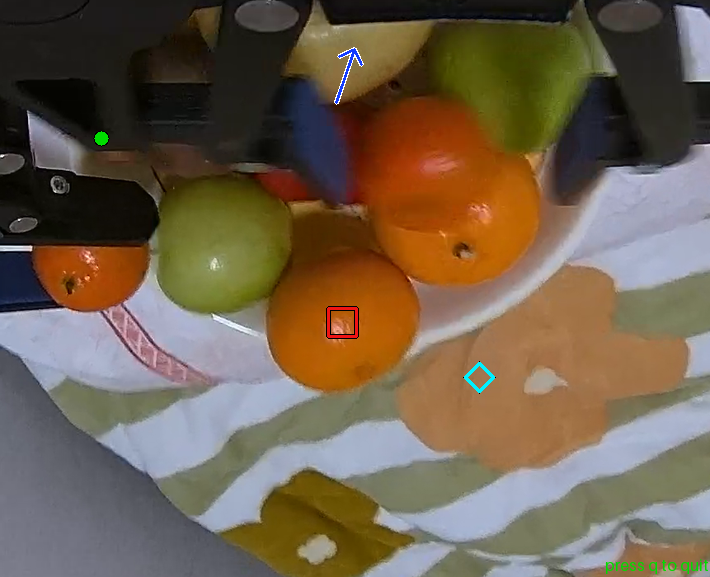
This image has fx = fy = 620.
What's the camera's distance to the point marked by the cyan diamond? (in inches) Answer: 22.2
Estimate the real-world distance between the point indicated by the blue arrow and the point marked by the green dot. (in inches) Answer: 3.2
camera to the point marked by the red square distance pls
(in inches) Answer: 8.7
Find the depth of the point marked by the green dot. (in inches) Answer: 3.8
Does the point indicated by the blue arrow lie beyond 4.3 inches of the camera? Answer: Yep
